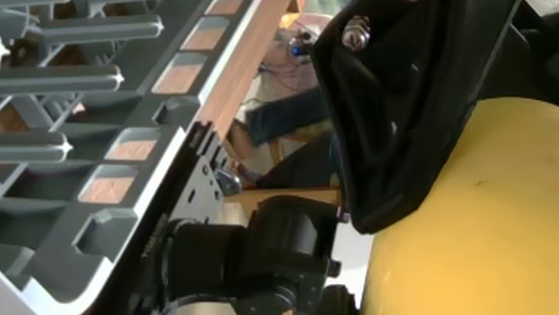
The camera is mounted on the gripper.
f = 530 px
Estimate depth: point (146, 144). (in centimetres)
30.2 centimetres

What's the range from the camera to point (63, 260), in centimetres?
24.8 centimetres

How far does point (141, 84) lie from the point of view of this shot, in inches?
13.7 inches

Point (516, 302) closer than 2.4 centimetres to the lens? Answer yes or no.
no

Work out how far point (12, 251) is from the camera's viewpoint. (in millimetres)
236 millimetres

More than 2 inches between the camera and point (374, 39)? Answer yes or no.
yes

